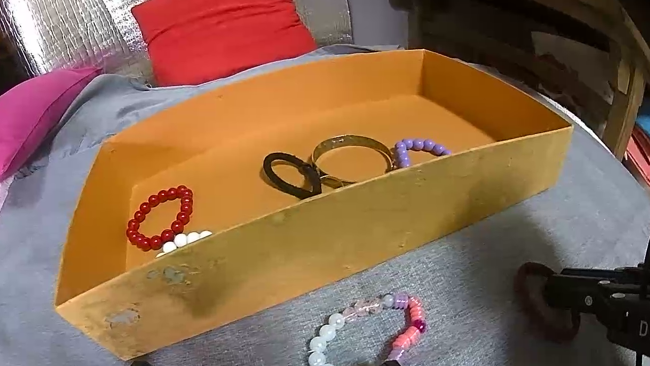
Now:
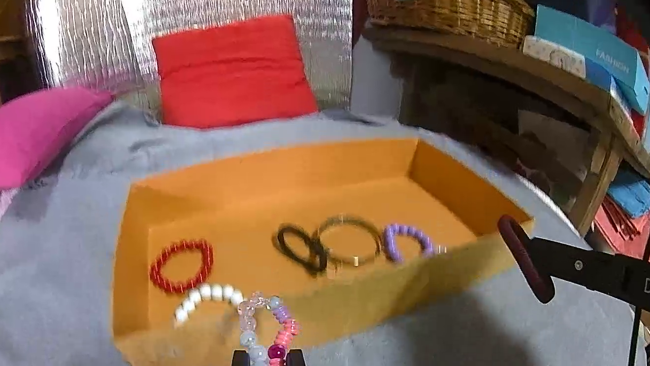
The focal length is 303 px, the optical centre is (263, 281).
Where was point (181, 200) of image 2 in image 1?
[160, 149]
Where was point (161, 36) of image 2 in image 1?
[139, 4]
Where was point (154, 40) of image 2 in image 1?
[133, 10]
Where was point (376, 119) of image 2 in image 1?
[381, 48]
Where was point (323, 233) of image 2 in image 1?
[320, 157]
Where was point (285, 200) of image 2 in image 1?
[278, 131]
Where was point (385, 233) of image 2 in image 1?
[396, 149]
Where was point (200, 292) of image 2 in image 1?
[174, 241]
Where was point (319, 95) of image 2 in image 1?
[319, 36]
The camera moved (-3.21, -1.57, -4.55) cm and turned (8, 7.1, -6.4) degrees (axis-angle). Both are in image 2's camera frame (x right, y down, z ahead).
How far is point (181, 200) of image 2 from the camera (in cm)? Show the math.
In image 1: (160, 149)
Lens distortion: too large to triangulate
Depth by eye ≈ 31.3 cm
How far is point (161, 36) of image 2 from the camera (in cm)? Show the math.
In image 1: (139, 4)
Lens distortion: too large to triangulate
Depth by eye ≈ 62.9 cm
